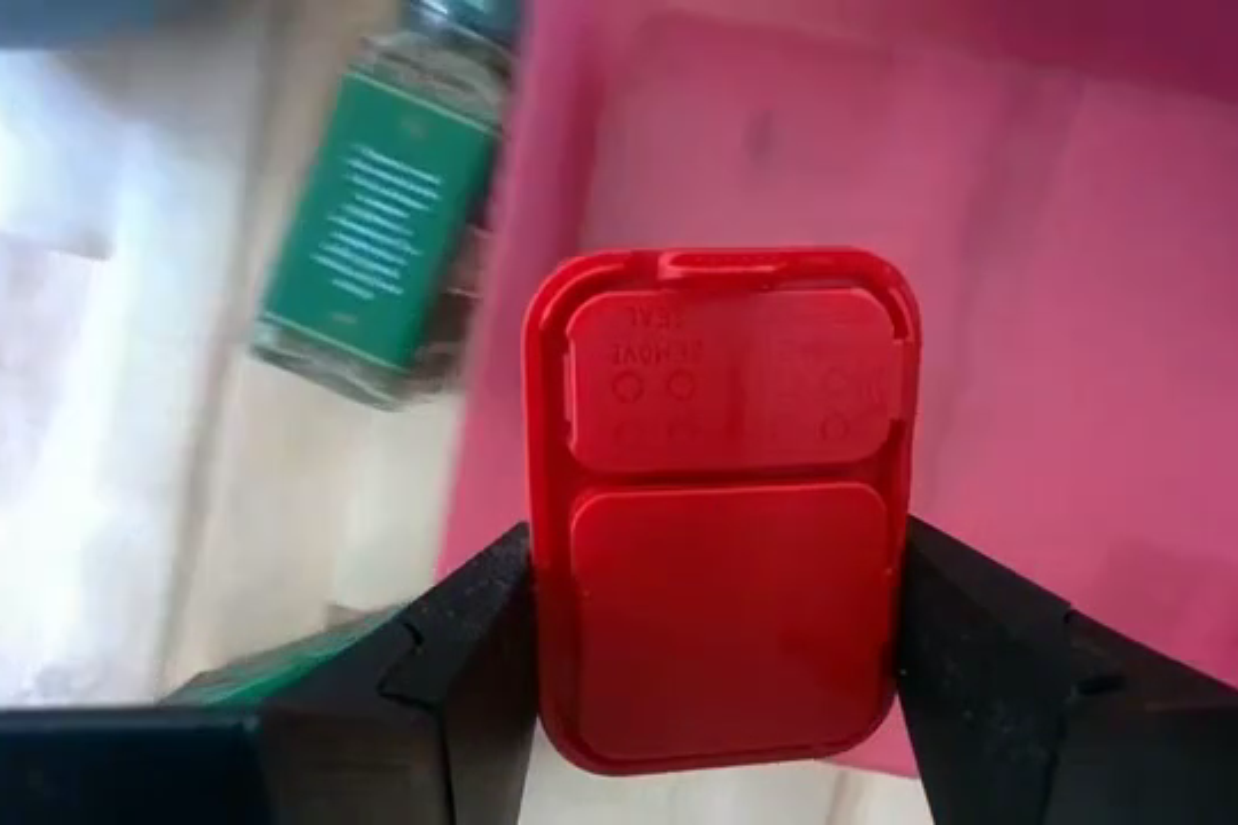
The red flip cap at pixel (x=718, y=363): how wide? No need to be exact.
I'd say 5 centimetres.
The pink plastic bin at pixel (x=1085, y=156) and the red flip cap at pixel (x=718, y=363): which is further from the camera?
The pink plastic bin, it's more distant.
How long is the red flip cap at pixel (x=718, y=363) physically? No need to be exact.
Looks like 6 centimetres.
